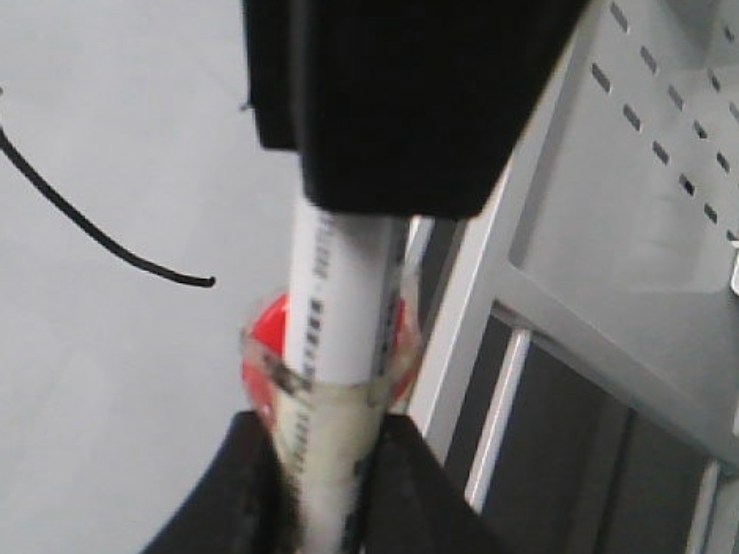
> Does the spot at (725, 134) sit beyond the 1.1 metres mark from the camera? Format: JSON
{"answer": false}
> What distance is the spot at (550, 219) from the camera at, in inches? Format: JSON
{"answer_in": 15.8}
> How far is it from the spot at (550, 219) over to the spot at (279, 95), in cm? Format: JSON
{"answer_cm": 32.4}
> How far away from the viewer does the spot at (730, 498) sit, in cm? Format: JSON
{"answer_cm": 58.7}
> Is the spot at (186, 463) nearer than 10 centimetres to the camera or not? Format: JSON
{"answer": false}
